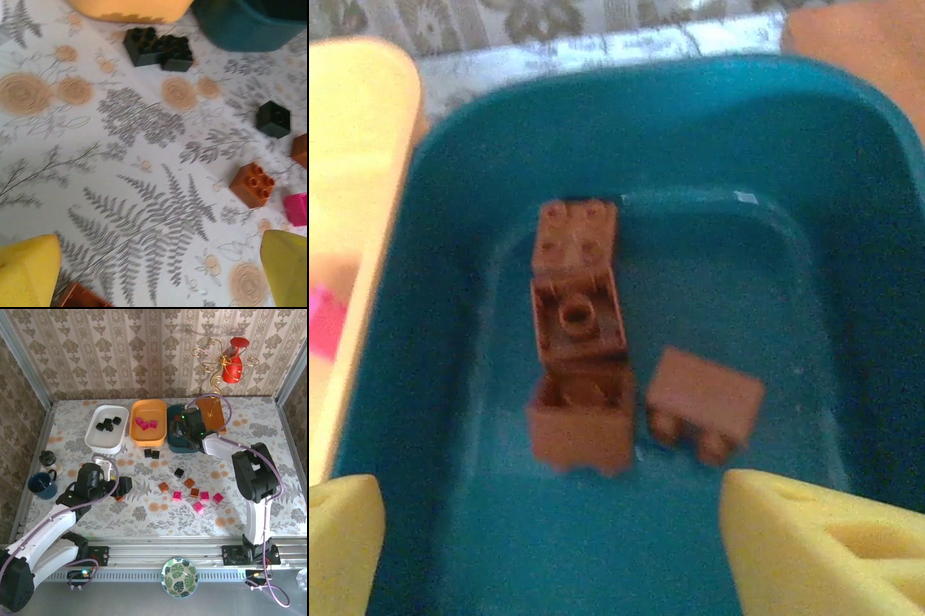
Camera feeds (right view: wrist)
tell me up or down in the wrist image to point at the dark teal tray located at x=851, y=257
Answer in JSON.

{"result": "up"}

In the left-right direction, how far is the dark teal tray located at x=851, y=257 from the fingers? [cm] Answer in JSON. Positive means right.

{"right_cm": 10.4}

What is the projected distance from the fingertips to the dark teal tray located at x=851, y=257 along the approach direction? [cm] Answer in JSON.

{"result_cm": 9.1}

